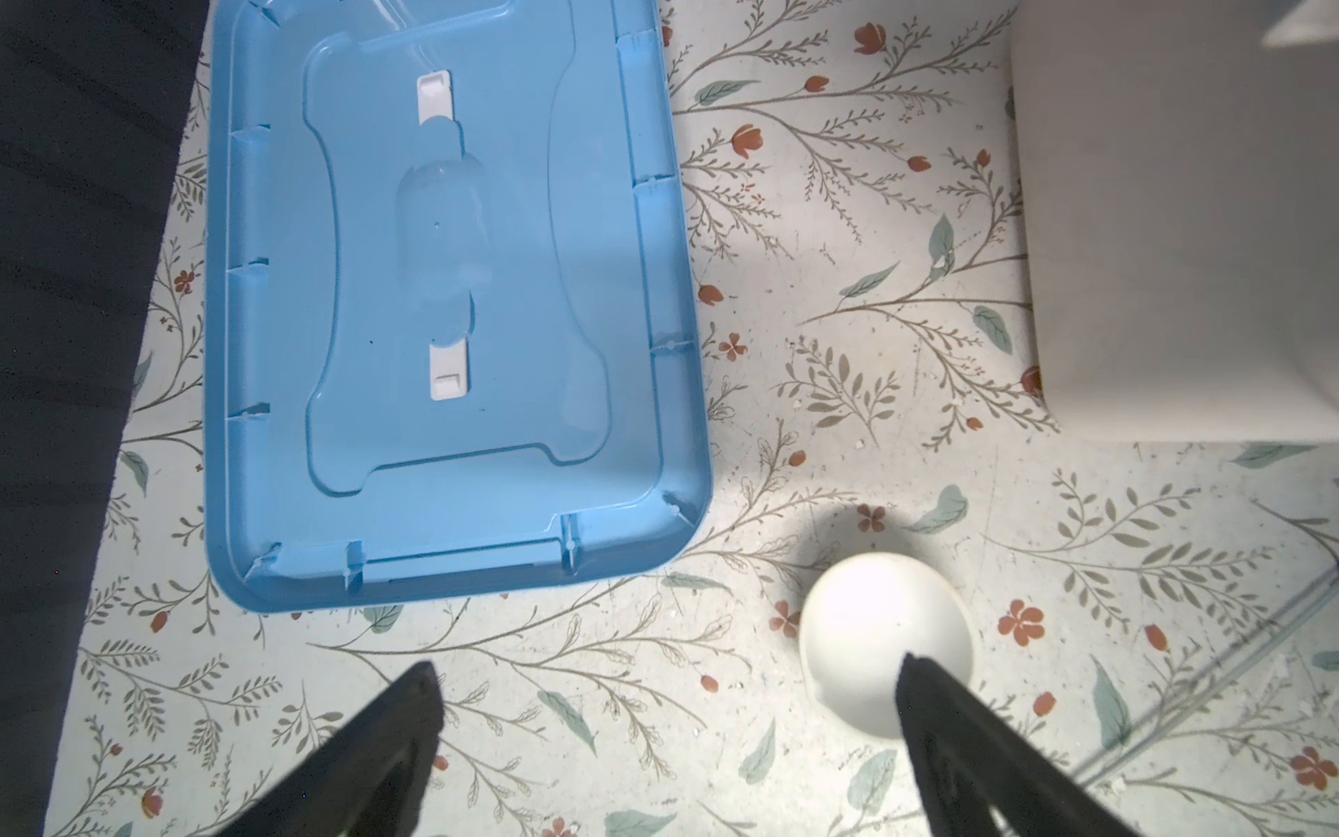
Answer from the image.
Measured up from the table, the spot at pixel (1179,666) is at 0 cm.
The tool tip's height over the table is 12 cm.
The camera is 22 cm above the table.
